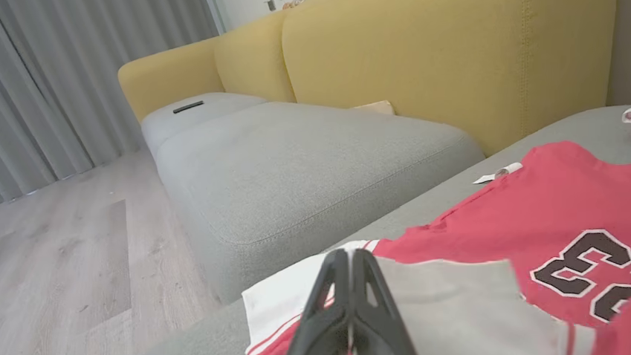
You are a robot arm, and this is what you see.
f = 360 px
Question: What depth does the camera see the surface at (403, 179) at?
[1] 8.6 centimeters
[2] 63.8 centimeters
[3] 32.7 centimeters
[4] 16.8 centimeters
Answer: 2

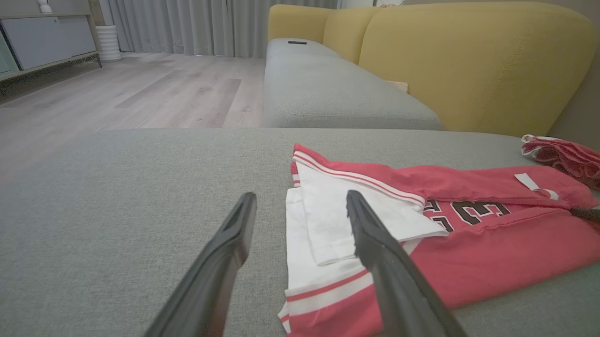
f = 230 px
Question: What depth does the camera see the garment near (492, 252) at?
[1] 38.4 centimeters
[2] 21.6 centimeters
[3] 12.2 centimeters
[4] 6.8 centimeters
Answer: 2

